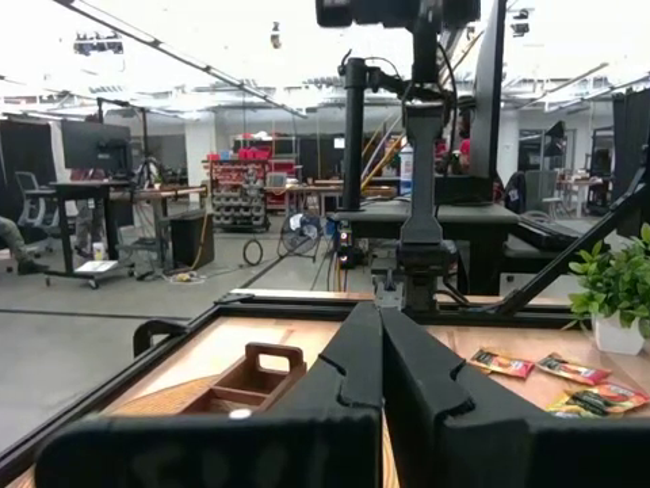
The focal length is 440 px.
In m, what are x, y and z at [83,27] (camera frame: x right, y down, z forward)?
(-2.450, -2.192, 4.539)

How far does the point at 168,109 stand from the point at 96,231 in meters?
1.61

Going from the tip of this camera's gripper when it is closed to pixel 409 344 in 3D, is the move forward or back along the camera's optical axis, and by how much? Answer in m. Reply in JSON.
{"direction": "back", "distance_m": 0.026}

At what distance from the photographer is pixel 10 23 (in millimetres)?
4398

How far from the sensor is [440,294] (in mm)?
802

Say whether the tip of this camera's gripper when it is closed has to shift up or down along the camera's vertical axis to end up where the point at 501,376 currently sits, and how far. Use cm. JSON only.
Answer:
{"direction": "down", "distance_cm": 15.0}

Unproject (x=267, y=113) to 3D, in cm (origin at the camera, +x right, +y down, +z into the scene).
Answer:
(-61.8, -141.3, 478.7)

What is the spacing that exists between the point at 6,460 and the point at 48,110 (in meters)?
5.46

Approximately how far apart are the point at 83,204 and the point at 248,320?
3.77m

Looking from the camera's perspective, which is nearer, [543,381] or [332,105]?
[543,381]

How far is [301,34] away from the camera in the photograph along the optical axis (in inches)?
174.67

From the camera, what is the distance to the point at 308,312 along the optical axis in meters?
0.76

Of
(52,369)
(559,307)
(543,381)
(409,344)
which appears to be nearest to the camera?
(409,344)

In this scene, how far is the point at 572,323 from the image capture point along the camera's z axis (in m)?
0.68

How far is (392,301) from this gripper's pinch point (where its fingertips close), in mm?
660

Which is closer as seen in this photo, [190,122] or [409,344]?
[409,344]

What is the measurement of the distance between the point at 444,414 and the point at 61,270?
442.8cm

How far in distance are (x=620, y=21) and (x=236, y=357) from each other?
4645 millimetres

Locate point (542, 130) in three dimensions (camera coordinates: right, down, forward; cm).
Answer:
(211.7, -110.1, 417.1)

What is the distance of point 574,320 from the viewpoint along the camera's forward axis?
2.217ft

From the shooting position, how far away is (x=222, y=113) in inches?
190.32

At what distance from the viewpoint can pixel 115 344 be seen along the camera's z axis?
249.9 cm

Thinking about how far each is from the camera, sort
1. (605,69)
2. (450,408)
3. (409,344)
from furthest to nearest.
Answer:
(605,69) → (409,344) → (450,408)

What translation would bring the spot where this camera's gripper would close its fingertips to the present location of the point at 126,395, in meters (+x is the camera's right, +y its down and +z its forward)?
(-0.250, 0.160, 0.418)

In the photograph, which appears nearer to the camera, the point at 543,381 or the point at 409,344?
the point at 409,344

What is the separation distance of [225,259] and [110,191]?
3.790ft

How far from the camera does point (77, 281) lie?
12.037 ft
